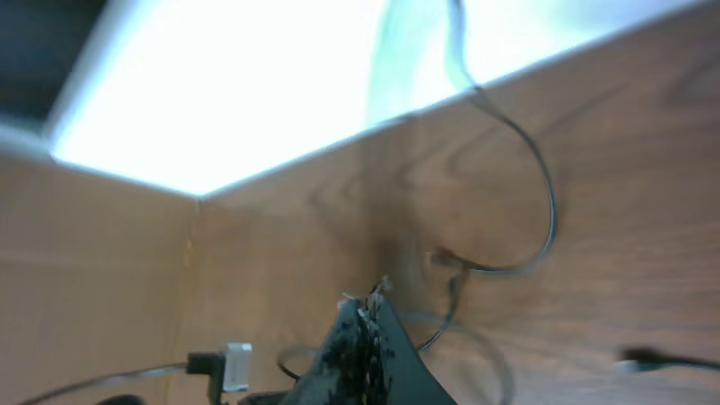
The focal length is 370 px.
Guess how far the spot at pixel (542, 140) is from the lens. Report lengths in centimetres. approximately 41.8 cm
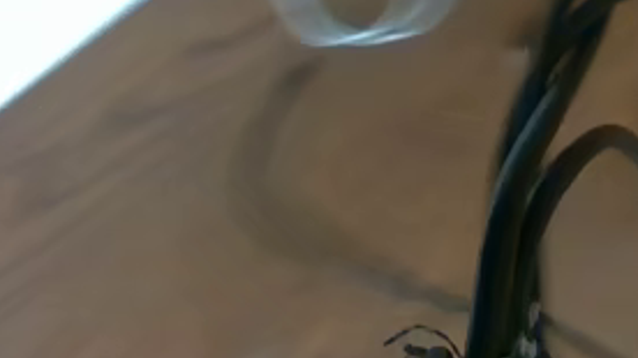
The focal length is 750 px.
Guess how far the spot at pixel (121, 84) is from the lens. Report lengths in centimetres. approximately 63.0 cm
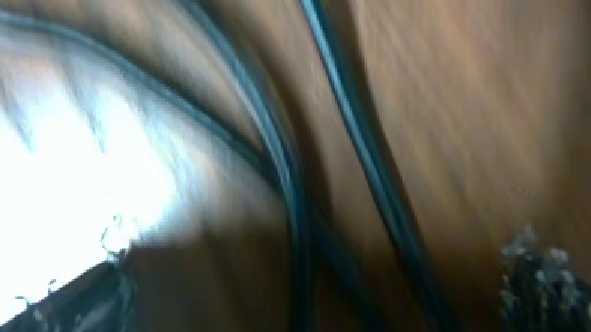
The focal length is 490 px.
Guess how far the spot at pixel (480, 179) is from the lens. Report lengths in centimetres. approximately 9.6 cm
